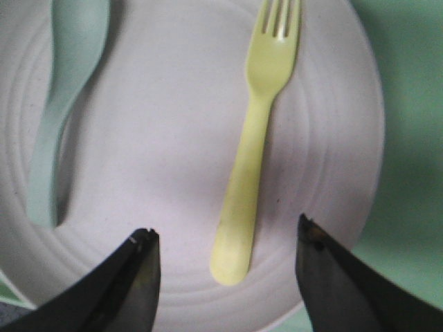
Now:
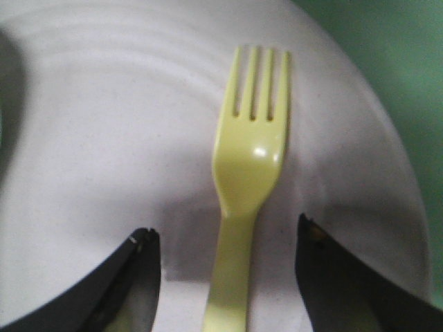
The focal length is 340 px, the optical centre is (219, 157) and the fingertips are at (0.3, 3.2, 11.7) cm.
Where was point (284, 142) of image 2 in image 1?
[294, 52]
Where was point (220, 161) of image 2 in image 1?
[250, 63]
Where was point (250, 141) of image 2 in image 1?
[271, 49]
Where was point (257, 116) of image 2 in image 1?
[278, 34]
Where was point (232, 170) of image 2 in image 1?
[259, 70]
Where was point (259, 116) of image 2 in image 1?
[279, 34]
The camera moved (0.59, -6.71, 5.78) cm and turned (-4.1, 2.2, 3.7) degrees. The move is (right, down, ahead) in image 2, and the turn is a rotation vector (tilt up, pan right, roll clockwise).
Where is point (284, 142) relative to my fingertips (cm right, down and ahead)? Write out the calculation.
Same point in image 1: (294, 52)
Lens distortion: small
Without the rotation = (294, 52) rotated by (4.1, -2.2, -3.7) degrees = (274, 21)
Shift in y = 21 − 142 = -121 px
Pixels from centre = 21 − 157 = -136 px
Depth = (focal length × move down − pixels from centre × move ahead) / shift = (340 × (-6.71) − (-136) × 5.78) / (-121) = (-2281.4 − (-786.08)) / (-121) = -1495.32 / (-121) = 12.4 cm
Right of the camera = (x − centre x) × depth / focal length = (284 − 219) × 12.4 / 340 = 2.4 cm
Down from the camera = (y − centre y) × depth / focal length = (142 − 157) × 12.4 / 340 = -0.5 cm
Offset = (right, down, depth) − fingertips = (2.4, -0.5, 12.4) − (0.3, 3.2, 11.7) = (2.1, -3.7, 0.7) cm
Between the fingers? no
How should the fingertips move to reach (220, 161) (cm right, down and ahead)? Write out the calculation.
Same point in image 1: (250, 63)
Lens distortion: small
Without the rotation = (250, 63) rotated by (4.1, -2.2, -3.7) degrees = (230, 35)
Shift in y = 35 − 161 = -126 px
Pixels from centre = 35 − 157 = -122 px
Depth = (focal length × move down − pixels from centre × move ahead) / shift = (340 × (-6.71) − (-122) × 5.78) / (-126) = (-2281.4 − (-705.16)) / (-126) = -1576.24 / (-126) = 12.5 cm
Right of the camera = (x − centre x) × depth / focal length = (220 − 219) × 12.5 / 340 = 0.0 cm
Down from the camera = (y − centre y) × depth / focal length = (161 − 157) × 12.5 / 340 = 0.1 cm
Offset = (right, down, depth) − fingertips = (0.0, 0.1, 12.5) − (0.3, 3.2, 11.7) = (-0.3, -3.1, 0.8) cm
Between the fingers? no
